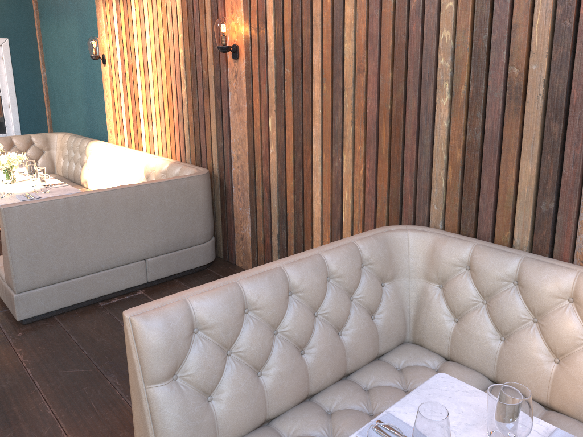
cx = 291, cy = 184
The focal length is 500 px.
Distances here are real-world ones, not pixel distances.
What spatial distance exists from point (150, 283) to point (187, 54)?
2.04m

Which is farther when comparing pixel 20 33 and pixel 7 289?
pixel 20 33

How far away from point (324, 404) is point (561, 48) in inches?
73.4

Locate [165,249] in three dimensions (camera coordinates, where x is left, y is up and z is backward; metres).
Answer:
(1.02, -0.53, -4.10)

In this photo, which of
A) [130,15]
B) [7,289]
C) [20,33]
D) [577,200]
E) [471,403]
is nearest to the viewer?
[471,403]

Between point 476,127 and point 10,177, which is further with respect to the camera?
point 10,177

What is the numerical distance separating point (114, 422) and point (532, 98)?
2554 millimetres

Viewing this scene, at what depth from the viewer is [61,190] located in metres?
4.50

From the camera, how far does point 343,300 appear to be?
2.37 meters

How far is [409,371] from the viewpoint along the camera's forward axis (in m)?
2.38

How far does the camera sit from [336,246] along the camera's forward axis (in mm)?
2494

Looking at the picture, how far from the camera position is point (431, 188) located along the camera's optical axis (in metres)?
2.84

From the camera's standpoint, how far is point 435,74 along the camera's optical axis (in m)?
2.69

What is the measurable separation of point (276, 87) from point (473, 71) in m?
1.55

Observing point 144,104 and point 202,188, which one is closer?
point 202,188

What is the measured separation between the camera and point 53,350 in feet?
10.4

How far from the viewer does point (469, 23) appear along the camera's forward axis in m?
2.49

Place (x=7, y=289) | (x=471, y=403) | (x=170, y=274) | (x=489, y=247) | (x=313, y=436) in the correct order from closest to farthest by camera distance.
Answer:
(x=471, y=403), (x=313, y=436), (x=489, y=247), (x=7, y=289), (x=170, y=274)

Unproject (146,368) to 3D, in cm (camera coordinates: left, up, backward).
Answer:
(52, -65, -179)

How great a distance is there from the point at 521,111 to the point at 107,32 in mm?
4907

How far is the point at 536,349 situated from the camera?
2.18 m

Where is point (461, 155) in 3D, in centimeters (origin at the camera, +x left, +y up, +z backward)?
(-89, 15, -263)

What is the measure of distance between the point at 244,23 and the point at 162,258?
1972mm
